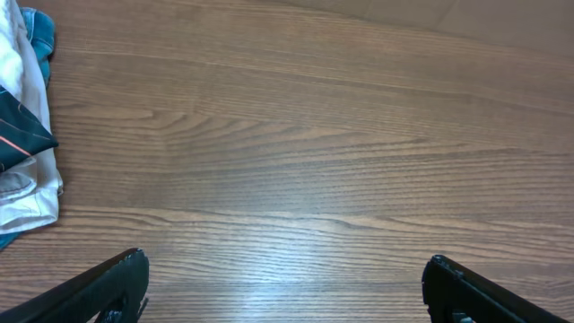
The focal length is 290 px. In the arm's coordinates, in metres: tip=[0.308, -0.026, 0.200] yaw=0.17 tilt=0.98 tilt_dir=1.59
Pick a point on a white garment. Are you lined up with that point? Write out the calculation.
White garment: at (30, 182)
Where the gripper would land if it went straight down: (239, 302)
Offset right in the picture ≈ -0.185 m
Offset up in the picture ≈ 0.085 m
Picture right, in the arm's axes = (cos(yaw), sin(yaw)) = (cos(0.17), sin(0.17)) = (0.986, 0.169)
Picture up, in the arm's axes = (-sin(yaw), cos(yaw)) = (-0.169, 0.986)
Move = offset right * picture right + offset up * picture up = -0.185 * (0.986, 0.169) + 0.085 * (-0.169, 0.986) = (-0.197, 0.053) m
Goal = tip + move = (0.308, -0.026) + (-0.197, 0.053) = (0.111, 0.027) m
Distance to move = sqrt((-0.197)^2 + 0.053^2) = 0.204 m
Lined up (within 0.02 m)? 0.204 >= 0.02, so no
